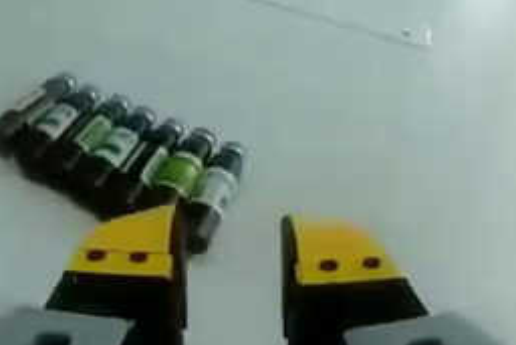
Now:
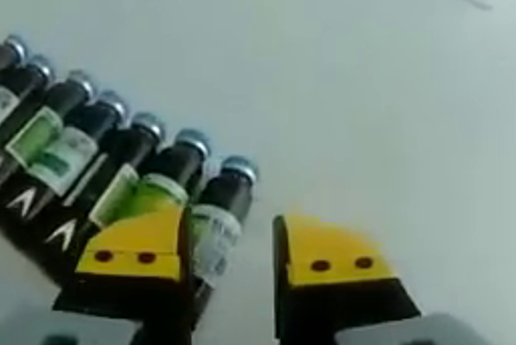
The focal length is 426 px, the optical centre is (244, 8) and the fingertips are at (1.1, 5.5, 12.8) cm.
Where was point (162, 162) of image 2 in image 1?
[184, 146]
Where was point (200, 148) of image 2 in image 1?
[209, 139]
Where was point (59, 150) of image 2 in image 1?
[113, 140]
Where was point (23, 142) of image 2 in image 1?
[87, 136]
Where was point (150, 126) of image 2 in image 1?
[173, 126]
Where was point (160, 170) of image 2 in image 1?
[185, 149]
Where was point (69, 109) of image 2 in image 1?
[116, 117]
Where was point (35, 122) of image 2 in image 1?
[93, 124]
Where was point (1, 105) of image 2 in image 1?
[66, 115]
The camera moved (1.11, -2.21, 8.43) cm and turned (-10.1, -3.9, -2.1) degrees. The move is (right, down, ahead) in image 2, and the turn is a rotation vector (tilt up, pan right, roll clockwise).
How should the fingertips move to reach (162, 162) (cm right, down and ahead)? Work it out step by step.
Same point in image 1: (184, 146)
Lens distortion: large, but it mostly cancels out here
Corrected for the turn = (184, 146) rotated by (10.1, 3.9, 2.1) degrees = (212, 64)
Shift in y = 64 − 162 = -98 px
Pixels from centre = 64 − 8 = 56 px
Depth = (focal length × move down − pixels from centre × move ahead) / shift = (426 × (-2.21) − 56 × 8.43) / (-98) = (-941.46 − 472.08) / (-98) = -1413.54 / (-98) = 14.4 cm
Right of the camera ≈ -3.0 cm
Down from the camera ≈ 5.5 cm
From the fingertips = (right, down, depth) − fingertips = (-3.0, 5.5, 14.4) − (1.1, 5.5, 12.8) = (-4.1, 0.0, 1.6) cm
Is that point where the fingertips would close? no
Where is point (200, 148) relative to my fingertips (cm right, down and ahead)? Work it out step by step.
Same point in image 1: (209, 139)
Lens distortion: small
Corrected for the turn = (209, 139) rotated by (10.1, 3.9, 2.1) degrees = (236, 59)
Shift in y = 59 − 148 = -89 px
Pixels from centre = 59 − 8 = 51 px
Depth = (focal length × move down − pixels from centre × move ahead) / shift = (426 × (-2.21) − 51 × 8.43) / (-89) = (-941.46 − 429.93) / (-89) = -1371.39 / (-89) = 15.4 cm
Right of the camera ≈ -1.7 cm
Down from the camera ≈ 5.3 cm
From the fingertips = (right, down, depth) − fingertips = (-1.7, 5.3, 15.4) − (1.1, 5.5, 12.8) = (-2.8, -0.2, 2.6) cm
Is that point where the fingertips would close? no
